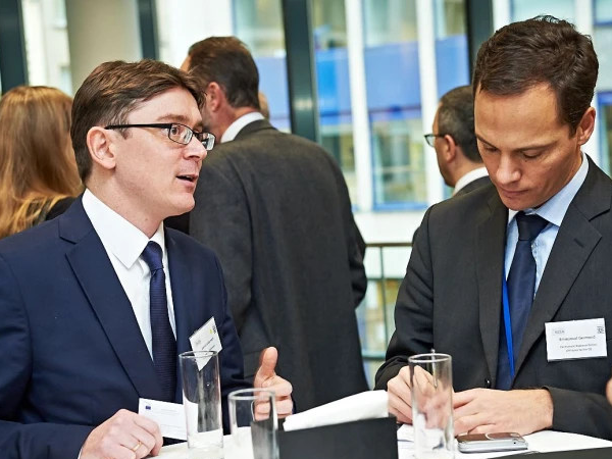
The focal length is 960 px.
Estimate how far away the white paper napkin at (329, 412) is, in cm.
177.4
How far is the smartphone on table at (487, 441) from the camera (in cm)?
190.6
